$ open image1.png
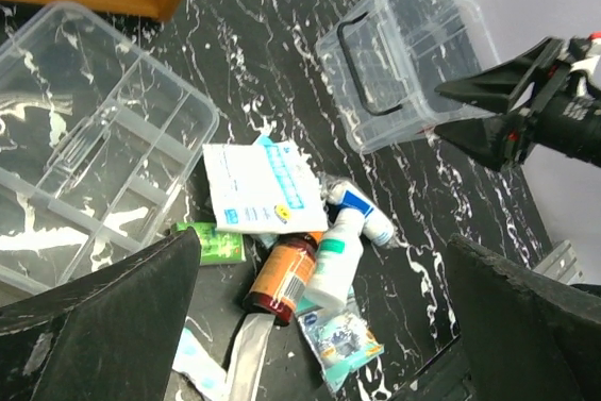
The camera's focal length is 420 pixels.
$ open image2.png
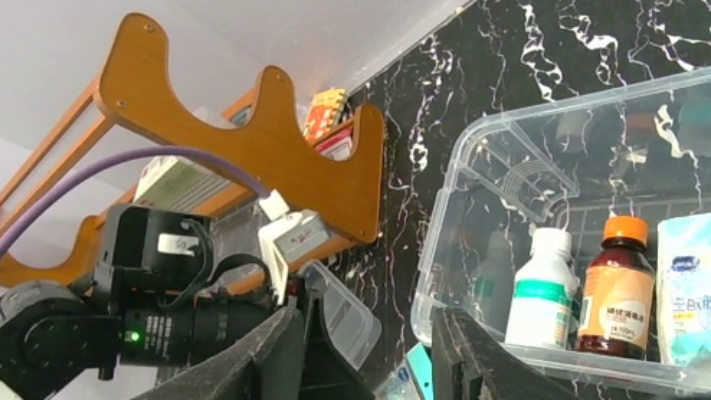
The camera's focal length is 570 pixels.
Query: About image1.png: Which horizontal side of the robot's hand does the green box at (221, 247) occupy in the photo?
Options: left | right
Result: left
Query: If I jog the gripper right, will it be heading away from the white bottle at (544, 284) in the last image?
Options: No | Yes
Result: No
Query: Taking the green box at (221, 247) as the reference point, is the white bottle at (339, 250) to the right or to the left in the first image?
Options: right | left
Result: right
